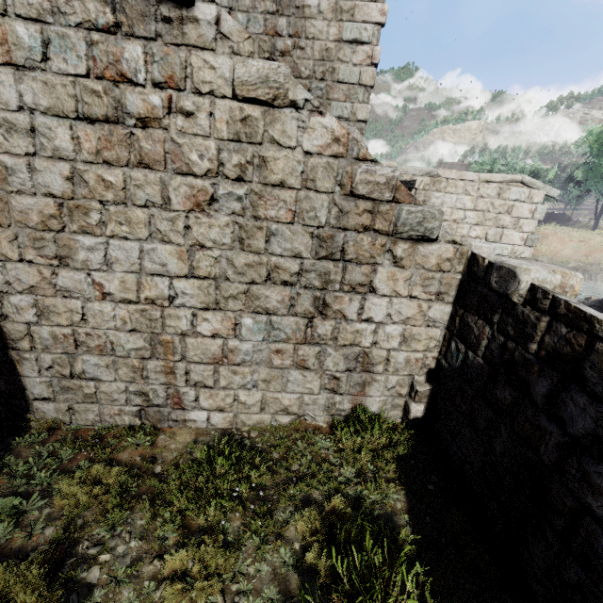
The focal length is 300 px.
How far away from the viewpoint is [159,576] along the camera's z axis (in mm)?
3232

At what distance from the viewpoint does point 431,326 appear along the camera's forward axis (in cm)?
510

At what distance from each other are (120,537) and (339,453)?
3.06m

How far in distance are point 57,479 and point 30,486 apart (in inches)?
11.2

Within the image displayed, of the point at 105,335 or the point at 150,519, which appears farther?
the point at 105,335

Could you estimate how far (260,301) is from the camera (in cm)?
469

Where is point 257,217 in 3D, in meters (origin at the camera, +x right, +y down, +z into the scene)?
(-0.62, -1.20, 4.28)

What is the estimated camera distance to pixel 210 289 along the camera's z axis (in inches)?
179

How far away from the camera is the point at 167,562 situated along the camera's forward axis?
339cm

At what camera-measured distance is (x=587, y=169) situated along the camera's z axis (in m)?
32.7

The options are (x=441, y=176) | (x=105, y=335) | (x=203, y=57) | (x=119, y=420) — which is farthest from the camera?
(x=441, y=176)

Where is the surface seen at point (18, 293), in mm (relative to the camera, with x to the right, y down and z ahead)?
(-4112, -116, 4379)

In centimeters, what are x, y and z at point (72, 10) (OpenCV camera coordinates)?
(-261, -330, 342)

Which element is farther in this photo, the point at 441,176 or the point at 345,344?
the point at 441,176

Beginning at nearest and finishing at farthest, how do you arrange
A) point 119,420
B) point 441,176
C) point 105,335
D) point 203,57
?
point 203,57
point 105,335
point 119,420
point 441,176

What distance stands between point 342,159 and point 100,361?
4826 millimetres

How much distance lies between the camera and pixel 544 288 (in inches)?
133

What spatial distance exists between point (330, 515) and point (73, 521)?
3.15 m

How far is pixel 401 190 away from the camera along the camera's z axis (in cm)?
434

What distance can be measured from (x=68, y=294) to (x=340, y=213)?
4161 millimetres

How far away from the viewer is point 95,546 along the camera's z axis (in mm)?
3477

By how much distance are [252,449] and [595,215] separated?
4733 centimetres
